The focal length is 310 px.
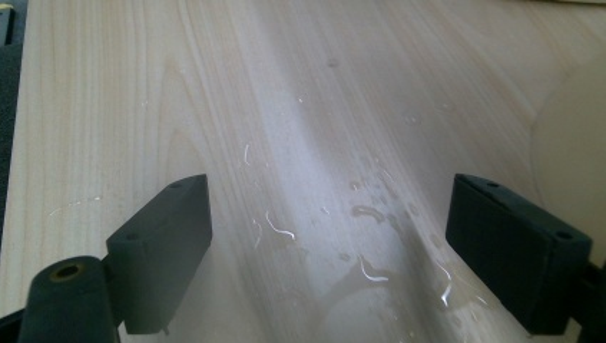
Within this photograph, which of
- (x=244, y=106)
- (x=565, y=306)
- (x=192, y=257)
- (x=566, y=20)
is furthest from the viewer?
(x=566, y=20)

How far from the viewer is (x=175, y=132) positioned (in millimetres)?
140

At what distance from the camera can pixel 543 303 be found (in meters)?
0.063

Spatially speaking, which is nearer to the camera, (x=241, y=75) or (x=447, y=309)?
(x=447, y=309)

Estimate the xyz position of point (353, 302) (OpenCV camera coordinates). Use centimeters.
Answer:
(1.8, 4.6, 11.1)

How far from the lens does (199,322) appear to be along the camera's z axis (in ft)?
0.352

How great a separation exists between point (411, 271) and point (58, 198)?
14.3cm

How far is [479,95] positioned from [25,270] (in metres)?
0.205

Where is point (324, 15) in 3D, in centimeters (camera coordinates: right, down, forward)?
(1.2, -8.8, 17.4)

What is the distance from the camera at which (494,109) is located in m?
0.147

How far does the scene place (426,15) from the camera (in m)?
0.175

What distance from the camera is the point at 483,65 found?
0.523 ft

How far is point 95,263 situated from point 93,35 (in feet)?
0.512

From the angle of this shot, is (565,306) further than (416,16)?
No

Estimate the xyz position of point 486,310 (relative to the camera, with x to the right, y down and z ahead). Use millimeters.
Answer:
(65, 49, 110)

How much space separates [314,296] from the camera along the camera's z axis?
11.1cm

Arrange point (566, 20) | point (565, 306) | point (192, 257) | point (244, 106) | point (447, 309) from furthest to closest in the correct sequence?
point (566, 20) > point (244, 106) > point (447, 309) > point (192, 257) > point (565, 306)

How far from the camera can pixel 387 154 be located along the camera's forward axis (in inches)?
5.38

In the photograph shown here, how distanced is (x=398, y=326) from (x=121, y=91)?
0.519ft

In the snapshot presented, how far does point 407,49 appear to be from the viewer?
16.3cm

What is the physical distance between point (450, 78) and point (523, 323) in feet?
0.401

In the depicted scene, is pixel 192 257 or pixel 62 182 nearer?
pixel 192 257

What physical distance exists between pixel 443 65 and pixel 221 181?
125 mm
